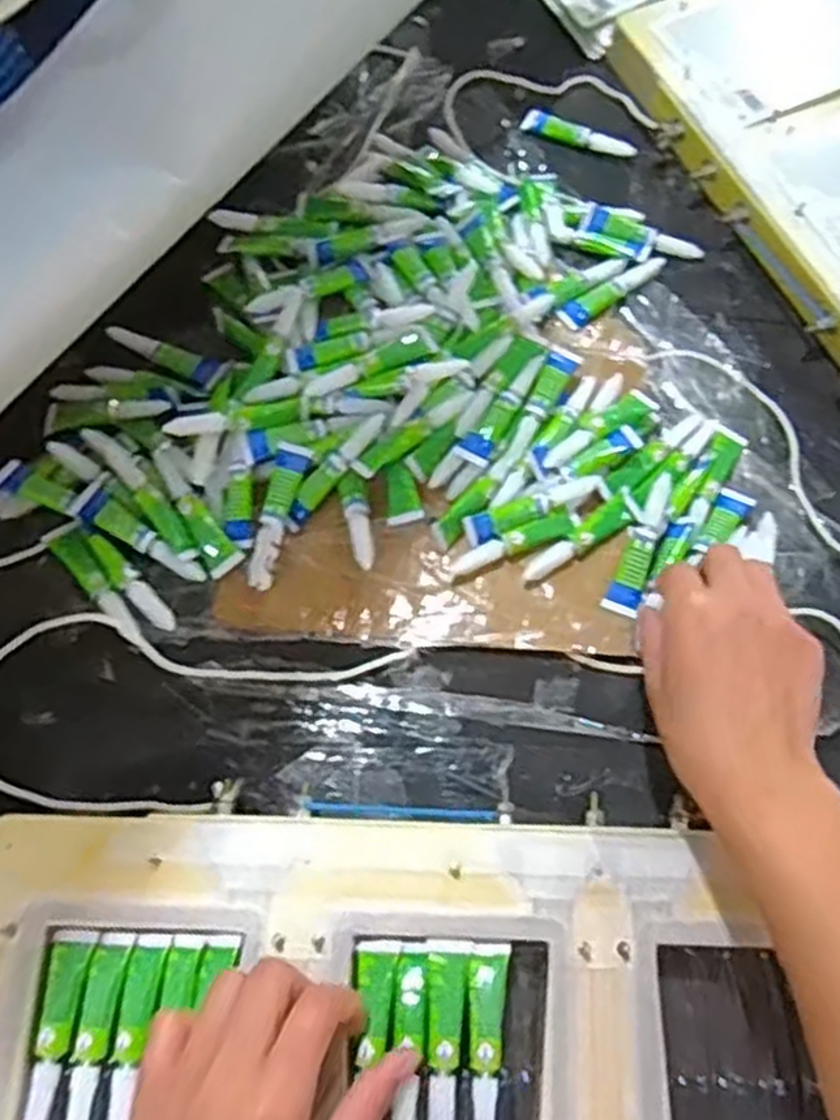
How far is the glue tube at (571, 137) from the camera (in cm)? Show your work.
Opposite edges: (522, 118), (636, 156)
True size ≈ 8.6 cm
Size in the image = √((636 - 522)² + (156 - 118)²) = 120 px
Focal length ≈ 920 px
Depth = focal length × true size / size in the image = 920 × 8.6 / 120 = 65.9 cm
